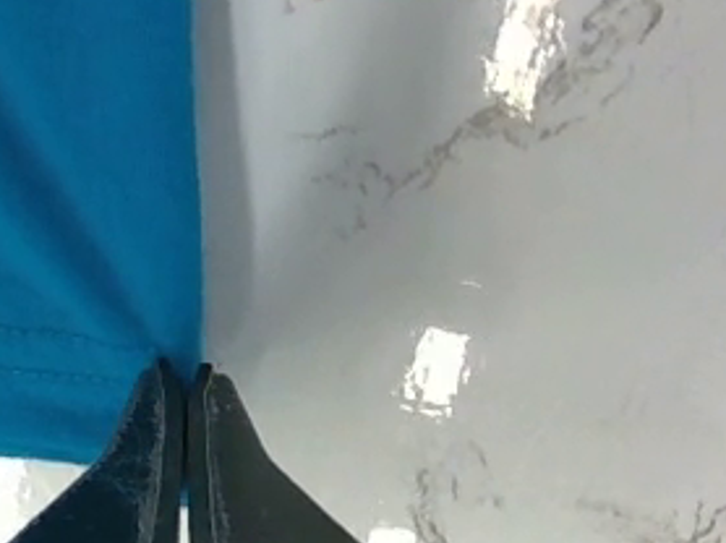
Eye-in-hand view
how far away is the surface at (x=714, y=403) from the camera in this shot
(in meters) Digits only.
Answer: 0.161
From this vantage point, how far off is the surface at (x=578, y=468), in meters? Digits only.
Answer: 0.166
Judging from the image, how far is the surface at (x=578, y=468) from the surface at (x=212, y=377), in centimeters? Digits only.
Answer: 6.1
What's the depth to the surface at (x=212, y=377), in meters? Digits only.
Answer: 0.142
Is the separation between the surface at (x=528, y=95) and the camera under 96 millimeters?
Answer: no
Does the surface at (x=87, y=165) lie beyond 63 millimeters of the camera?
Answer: yes
